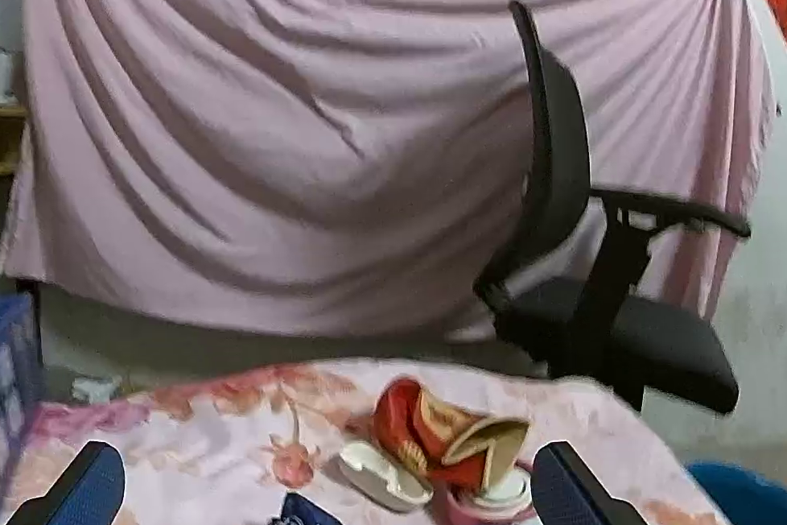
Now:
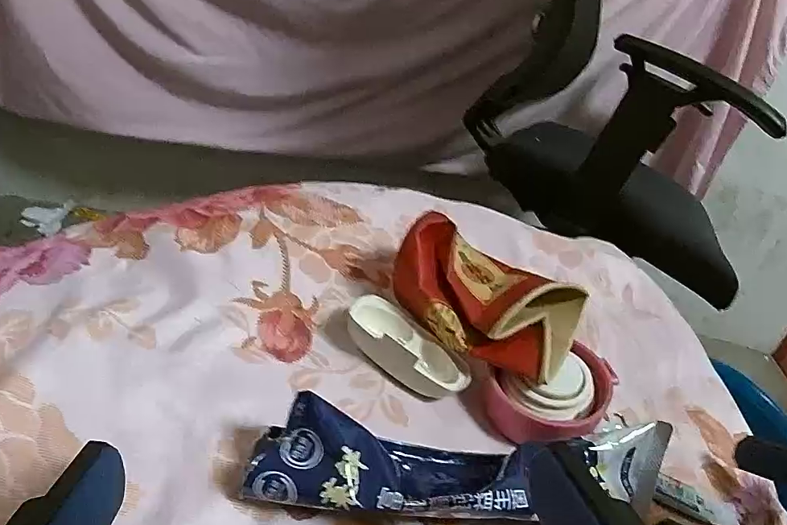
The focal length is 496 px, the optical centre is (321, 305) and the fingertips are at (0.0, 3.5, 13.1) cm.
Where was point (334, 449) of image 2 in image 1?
out of view
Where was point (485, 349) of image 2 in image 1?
[442, 472]
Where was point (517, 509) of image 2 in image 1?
out of view
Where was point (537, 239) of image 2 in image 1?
[506, 388]
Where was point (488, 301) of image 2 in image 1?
[447, 438]
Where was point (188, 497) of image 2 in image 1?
out of view
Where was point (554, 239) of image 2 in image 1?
[524, 385]
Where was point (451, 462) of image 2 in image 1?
out of view
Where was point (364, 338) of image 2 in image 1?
[349, 470]
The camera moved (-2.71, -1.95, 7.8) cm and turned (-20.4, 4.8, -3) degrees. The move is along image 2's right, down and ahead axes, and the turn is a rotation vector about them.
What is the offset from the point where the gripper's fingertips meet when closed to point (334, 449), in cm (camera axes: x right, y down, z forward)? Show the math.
In image 1: out of view, so can't triangulate
Depth by eye ≈ 13.0 cm
Right of the camera = (x - centre x) × depth / focal length = (334 - 321) × 13.0 / 496 = 0.3 cm
Down from the camera = (y - centre y) × depth / focal length = (449 - 305) × 13.0 / 496 = 3.8 cm
From the fingertips = (right, down, depth) - fingertips = (0.3, 3.8, 13.0) - (0.0, 3.5, 13.1) = (0.3, 0.3, -0.1) cm
If I closed now, would that point be between the fingertips? yes
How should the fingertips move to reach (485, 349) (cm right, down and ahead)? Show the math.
In image 1: (442, 472)
Lens distortion: small
Without the rotation = (442, 472) rotated by (20.4, -4.8, 3) degrees = (389, 293)
Parallax in x = 389 - 485 = -96 px
Pixels from centre = 389 - 321 = 68 px
Depth = (focal length × move right - pixels from centre × move ahead) / parallax = (496 × (-2.71) - 68 × 7.8) / (-96) = (-1344.16 - 530.4) / (-96) = -1874.56 / (-96) = 19.5 cm
Right of the camera ≈ 6.7 cm
Down from the camera ≈ 1.8 cm
From the fingertips = (right, down, depth) - fingertips = (6.7, 1.8, 19.5) - (0.0, 3.5, 13.1) = (6.7, -1.7, 6.4) cm
If I closed now, would that point be between the fingertips? no
